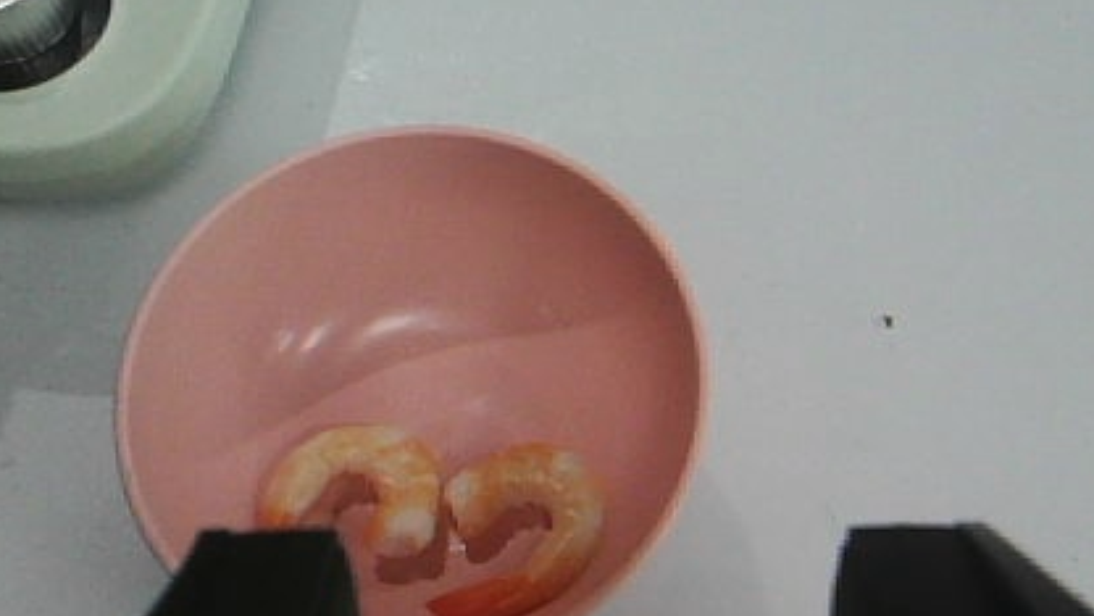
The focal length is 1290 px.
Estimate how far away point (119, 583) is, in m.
0.34
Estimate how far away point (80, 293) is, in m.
0.37
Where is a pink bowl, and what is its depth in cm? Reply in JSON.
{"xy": [448, 285], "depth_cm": 35.3}
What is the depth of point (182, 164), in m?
0.39
